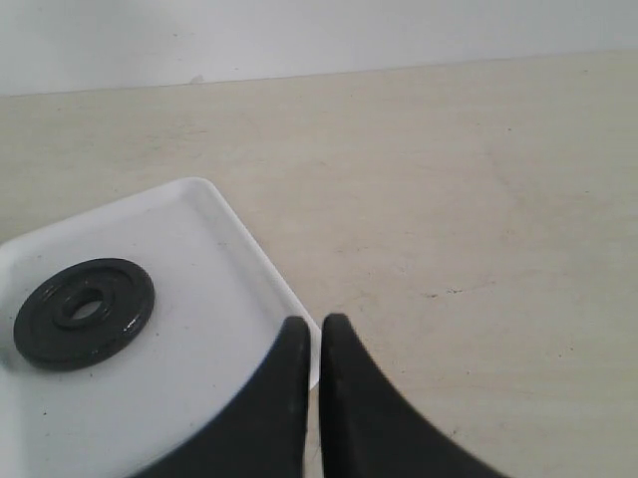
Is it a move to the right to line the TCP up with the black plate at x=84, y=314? no
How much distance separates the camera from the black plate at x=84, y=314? 35.3 centimeters
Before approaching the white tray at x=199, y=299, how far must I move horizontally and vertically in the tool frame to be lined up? 8.2 centimeters left / 10.7 centimeters down
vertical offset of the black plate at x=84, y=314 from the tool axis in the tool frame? 11.5 centimeters down
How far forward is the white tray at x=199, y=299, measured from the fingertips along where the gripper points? 21.3 centimeters
